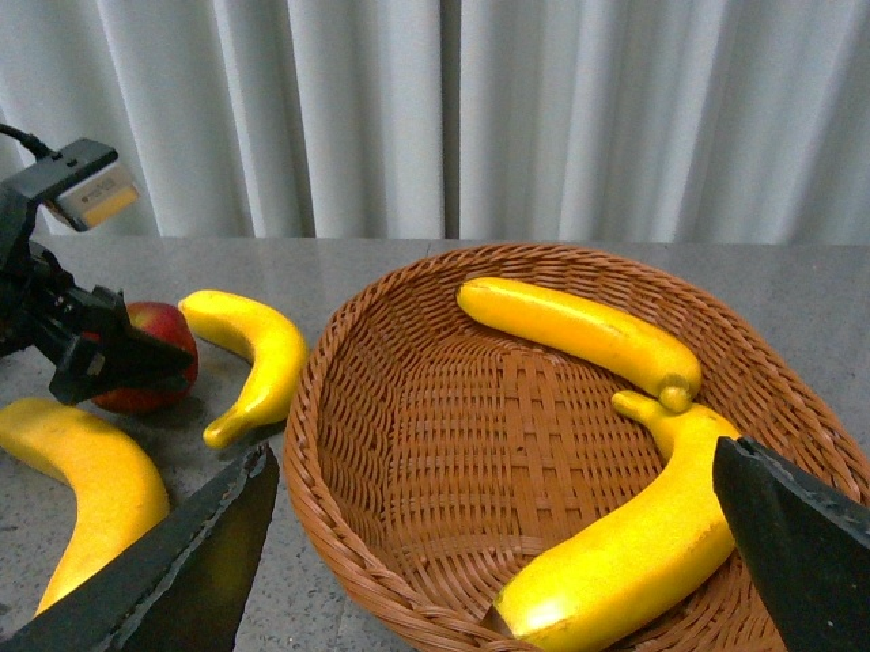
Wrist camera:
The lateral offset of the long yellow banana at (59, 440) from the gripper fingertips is 0.209 m left.
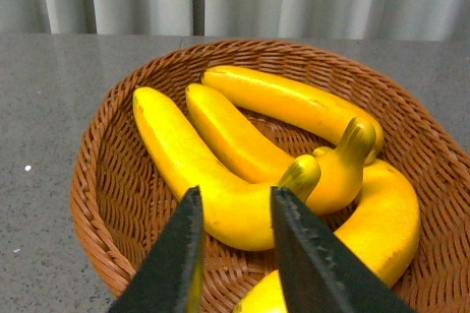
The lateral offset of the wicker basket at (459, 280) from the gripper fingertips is 0.131 m right.
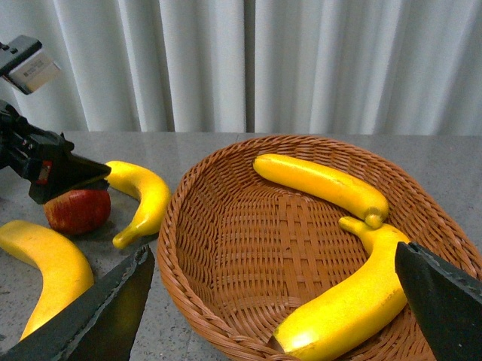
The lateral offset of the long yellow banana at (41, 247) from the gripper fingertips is 0.197 m left.
